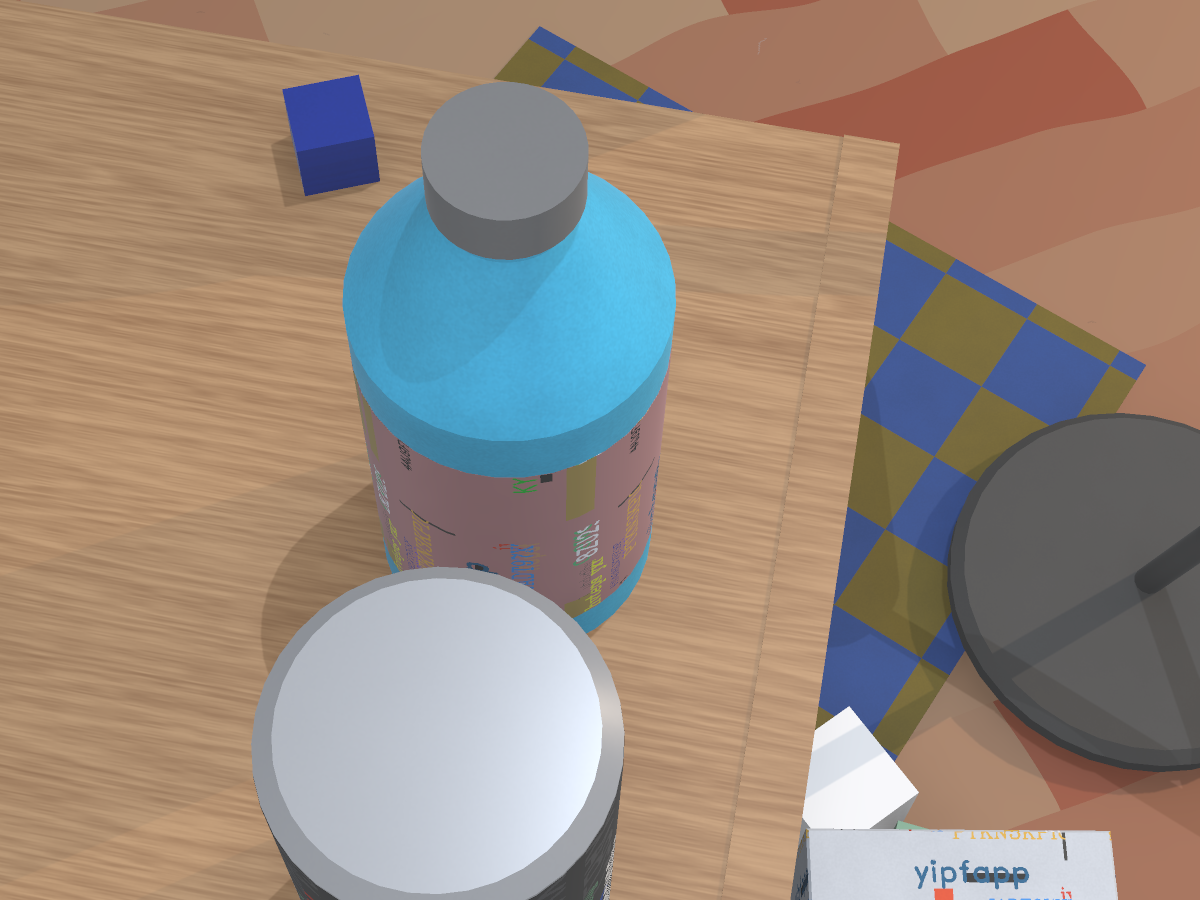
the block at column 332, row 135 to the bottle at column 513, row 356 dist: 6.9 inches
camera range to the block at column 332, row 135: 21.1 inches
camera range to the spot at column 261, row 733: 14.1 inches
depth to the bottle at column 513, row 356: 15.1 inches
